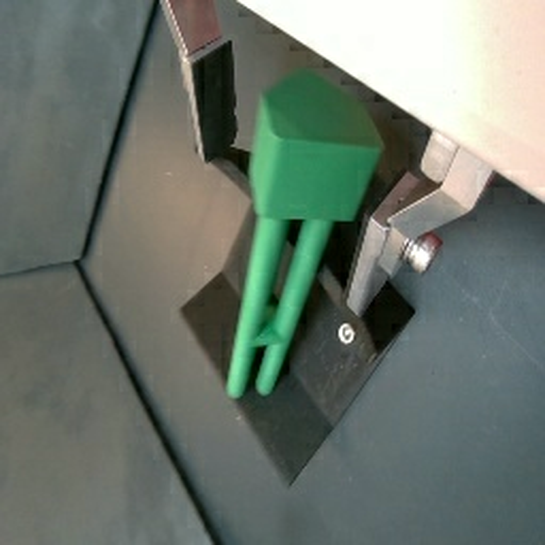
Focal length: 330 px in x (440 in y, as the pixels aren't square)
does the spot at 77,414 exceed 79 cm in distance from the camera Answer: no
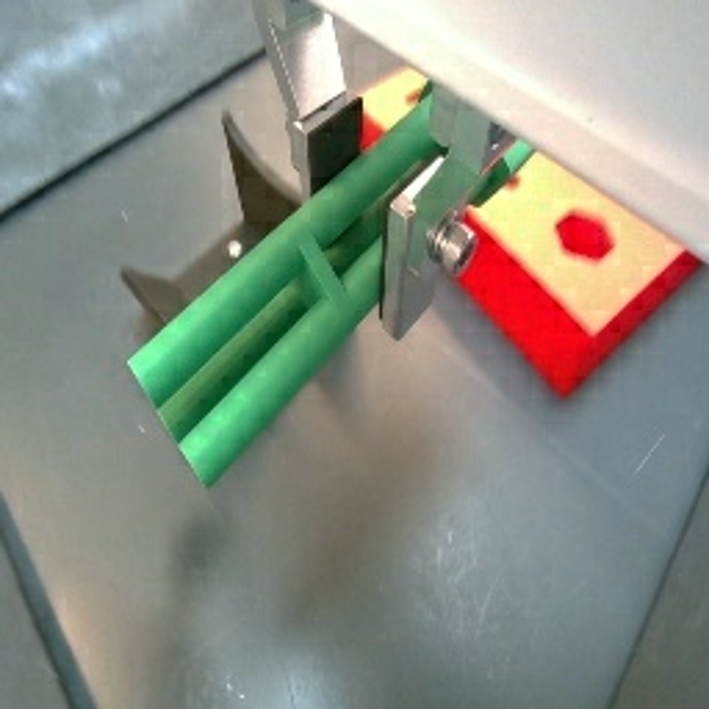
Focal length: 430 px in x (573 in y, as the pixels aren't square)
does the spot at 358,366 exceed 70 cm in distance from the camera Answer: no
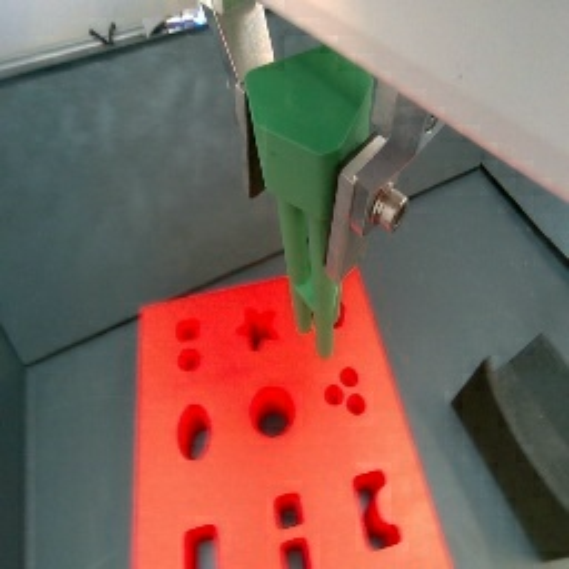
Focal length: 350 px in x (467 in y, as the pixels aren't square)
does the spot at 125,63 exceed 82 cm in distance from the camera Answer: no
